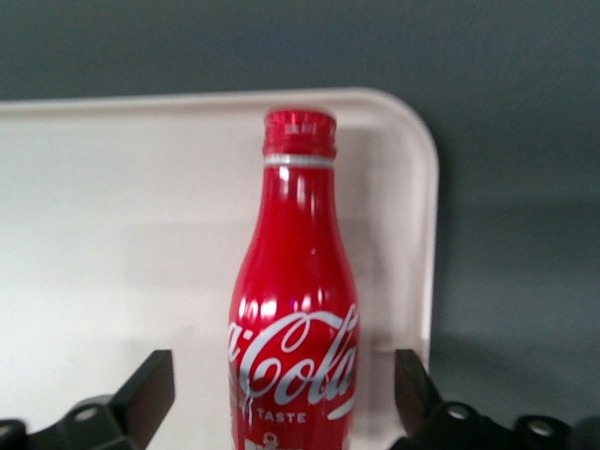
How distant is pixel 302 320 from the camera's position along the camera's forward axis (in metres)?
0.147

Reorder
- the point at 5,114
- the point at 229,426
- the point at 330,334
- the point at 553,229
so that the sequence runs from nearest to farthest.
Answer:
1. the point at 330,334
2. the point at 553,229
3. the point at 229,426
4. the point at 5,114

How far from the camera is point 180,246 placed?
210 mm

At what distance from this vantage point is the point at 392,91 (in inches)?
7.30

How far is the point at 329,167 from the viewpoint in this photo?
0.162 meters

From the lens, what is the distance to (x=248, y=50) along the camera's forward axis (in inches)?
7.83

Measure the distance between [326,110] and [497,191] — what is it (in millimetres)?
90

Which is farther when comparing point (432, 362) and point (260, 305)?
point (432, 362)

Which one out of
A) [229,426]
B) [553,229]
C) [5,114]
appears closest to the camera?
[553,229]

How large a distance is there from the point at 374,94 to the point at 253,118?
0.205ft

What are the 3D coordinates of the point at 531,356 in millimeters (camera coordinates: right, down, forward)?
(109, 62, 177)

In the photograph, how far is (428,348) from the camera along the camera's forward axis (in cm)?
18.6

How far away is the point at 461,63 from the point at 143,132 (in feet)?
0.553

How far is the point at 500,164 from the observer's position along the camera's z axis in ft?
0.580

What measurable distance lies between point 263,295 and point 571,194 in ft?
0.477

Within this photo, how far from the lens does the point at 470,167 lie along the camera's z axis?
7.06 inches

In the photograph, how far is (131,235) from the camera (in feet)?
0.711

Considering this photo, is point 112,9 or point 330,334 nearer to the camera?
point 330,334

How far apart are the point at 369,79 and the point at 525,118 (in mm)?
74

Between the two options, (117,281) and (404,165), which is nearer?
(404,165)

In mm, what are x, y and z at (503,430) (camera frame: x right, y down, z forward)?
(52, 52, 95)

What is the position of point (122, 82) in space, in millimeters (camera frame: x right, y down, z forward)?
(-100, -80, 215)

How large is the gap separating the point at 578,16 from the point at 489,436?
18.1 cm
